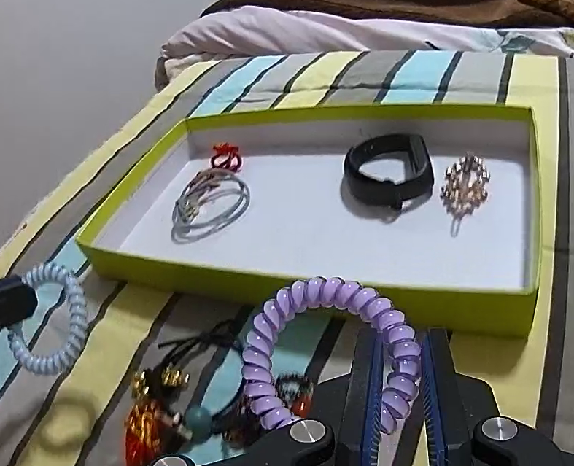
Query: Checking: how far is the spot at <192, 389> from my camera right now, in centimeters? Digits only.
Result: 21.2
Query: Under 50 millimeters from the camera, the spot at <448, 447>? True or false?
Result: False.
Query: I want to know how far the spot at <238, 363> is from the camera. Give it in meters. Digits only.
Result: 0.215
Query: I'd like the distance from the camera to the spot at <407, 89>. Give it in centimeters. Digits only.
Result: 36.6
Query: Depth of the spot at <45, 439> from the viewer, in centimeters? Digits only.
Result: 21.4
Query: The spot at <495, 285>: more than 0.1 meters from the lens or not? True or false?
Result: True.
